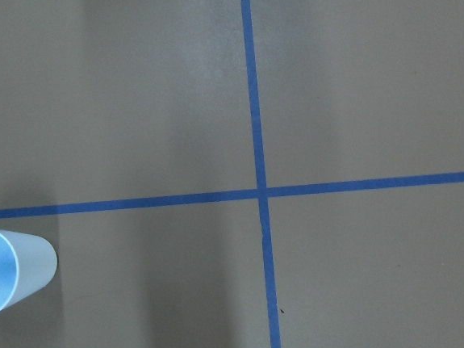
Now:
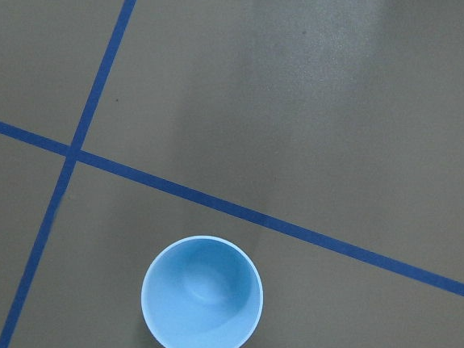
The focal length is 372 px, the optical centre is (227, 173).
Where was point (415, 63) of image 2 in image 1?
[119, 52]
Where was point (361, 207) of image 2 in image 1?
[120, 169]
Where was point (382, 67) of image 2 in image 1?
[97, 65]
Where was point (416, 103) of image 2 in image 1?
[130, 80]
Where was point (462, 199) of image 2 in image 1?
[188, 132]
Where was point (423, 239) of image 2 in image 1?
[172, 173]
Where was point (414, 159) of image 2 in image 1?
[143, 119]
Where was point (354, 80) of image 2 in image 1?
[81, 82]
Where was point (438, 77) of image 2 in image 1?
[138, 55]
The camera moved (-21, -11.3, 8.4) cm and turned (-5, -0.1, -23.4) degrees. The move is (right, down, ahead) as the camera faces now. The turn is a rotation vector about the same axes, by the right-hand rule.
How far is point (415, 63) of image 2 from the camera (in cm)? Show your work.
In image 1: (119, 52)
Lens distortion: small
With the camera's turn undone = (119, 52) rotated by (5, 0.1, 23.4) degrees = (181, -19)
Parallax in x = 181 - 415 = -234 px
Pixels from centre = 181 - 227 = -46 px
Depth = (focal length × move right - pixels from centre × move ahead) / parallax = (372 × (-21) - (-46) × 8.4) / (-234) = (-7812 - (-386.4)) / (-234) = -7425.6 / (-234) = 31.7 cm
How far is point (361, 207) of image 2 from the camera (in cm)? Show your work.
In image 1: (120, 169)
Lens distortion: small
With the camera's turn undone = (120, 169) rotated by (5, 0.1, 23.4) degrees = (137, 95)
Parallax in x = 137 - 361 = -224 px
Pixels from centre = 137 - 227 = -90 px
Depth = (focal length × move right - pixels from centre × move ahead) / parallax = (372 × (-21) - (-90) × 8.4) / (-224) = (-7812 - (-756)) / (-224) = -7056 / (-224) = 31.5 cm
